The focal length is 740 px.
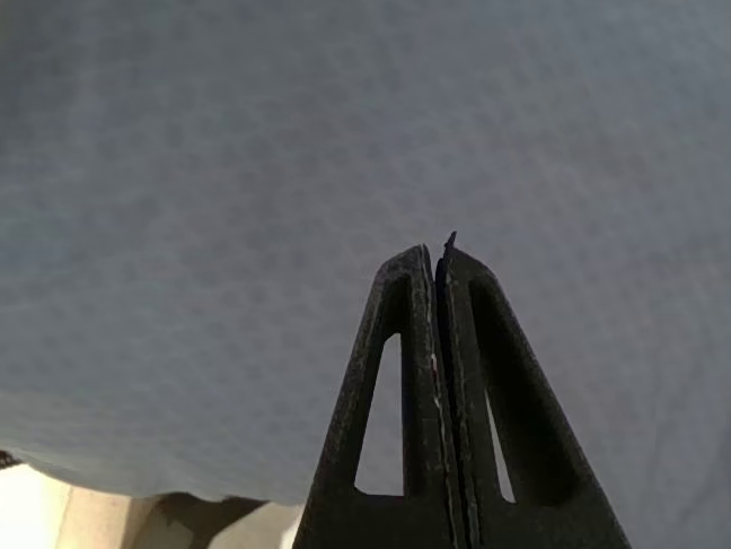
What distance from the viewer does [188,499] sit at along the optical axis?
0.62 m

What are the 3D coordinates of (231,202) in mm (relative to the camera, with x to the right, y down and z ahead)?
(-32, -17, 179)

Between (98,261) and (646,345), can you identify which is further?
(646,345)

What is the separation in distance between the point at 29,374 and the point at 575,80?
16.3 cm

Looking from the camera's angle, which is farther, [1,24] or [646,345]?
[646,345]

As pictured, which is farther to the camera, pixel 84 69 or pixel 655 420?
pixel 655 420

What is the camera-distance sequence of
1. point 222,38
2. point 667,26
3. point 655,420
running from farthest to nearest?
point 655,420 > point 667,26 > point 222,38

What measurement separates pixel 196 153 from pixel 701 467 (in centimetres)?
20.3

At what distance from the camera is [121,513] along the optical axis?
2.484ft

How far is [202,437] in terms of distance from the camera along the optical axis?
20.8cm

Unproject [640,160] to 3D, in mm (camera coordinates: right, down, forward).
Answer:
(77, -32, 207)

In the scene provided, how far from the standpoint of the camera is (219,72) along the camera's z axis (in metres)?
0.17

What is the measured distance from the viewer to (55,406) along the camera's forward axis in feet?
0.65

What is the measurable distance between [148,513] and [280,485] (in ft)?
1.80

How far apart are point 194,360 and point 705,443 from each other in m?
0.18

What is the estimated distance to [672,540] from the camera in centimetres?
28.2

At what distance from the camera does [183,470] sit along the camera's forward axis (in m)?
0.22

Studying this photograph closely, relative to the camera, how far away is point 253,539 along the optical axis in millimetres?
538

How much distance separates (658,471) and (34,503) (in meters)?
0.66

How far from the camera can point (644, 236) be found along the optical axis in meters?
0.21

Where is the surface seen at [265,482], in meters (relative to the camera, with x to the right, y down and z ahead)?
(-0.032, 0.066, 0.231)

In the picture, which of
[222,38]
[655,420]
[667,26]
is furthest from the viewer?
[655,420]
